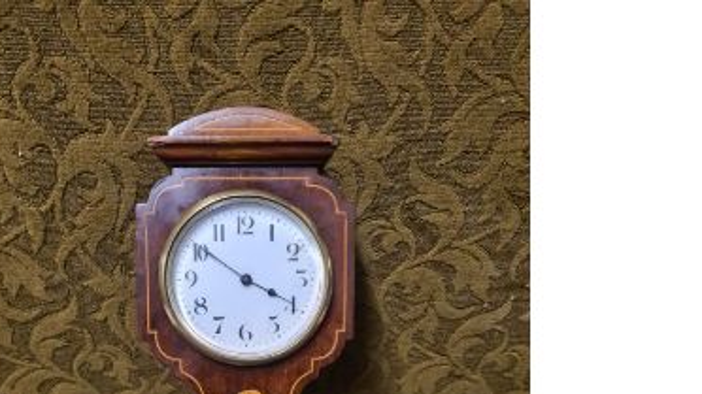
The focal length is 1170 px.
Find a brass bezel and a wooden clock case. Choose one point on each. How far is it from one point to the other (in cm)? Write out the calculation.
Brass bezel: at (189, 330), depth ≈ 55.4 cm
Wooden clock case: at (216, 383), depth ≈ 55.9 cm
Difference in the image plane ≈ 2.8 cm
Depth difference = 55.9 - 55.4 = 0.5 cm
Straight-line distance = √(difference in the image plane² + depth difference²) = √(2.8² + 0.5²) = 2.8 cm
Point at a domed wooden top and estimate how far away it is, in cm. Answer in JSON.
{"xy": [244, 140], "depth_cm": 54.5}
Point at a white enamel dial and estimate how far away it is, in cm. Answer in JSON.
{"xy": [246, 279], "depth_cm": 55.5}
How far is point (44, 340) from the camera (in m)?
0.65
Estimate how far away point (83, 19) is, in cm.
63.2
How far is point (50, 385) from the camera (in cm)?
65.2
